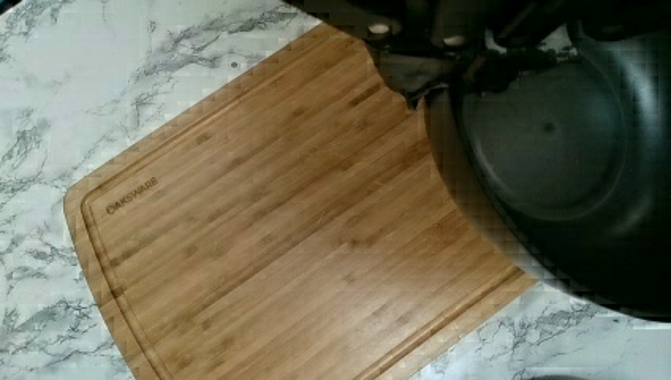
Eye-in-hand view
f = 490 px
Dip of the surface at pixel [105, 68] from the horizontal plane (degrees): 0
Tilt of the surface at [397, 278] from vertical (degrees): 87
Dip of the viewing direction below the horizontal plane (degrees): 76
